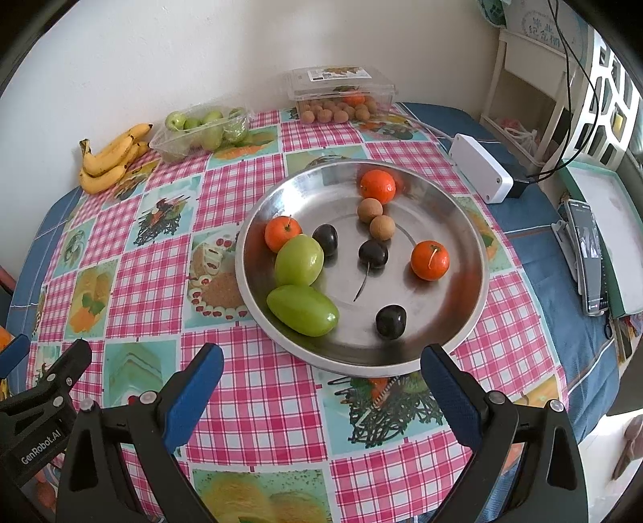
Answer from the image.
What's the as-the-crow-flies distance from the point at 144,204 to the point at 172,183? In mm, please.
58 millimetres

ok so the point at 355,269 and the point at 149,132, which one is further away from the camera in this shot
The point at 149,132

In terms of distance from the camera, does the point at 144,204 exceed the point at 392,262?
Yep

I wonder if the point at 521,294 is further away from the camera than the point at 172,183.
Nope

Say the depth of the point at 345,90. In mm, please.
308 millimetres

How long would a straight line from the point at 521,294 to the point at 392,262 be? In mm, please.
156 millimetres

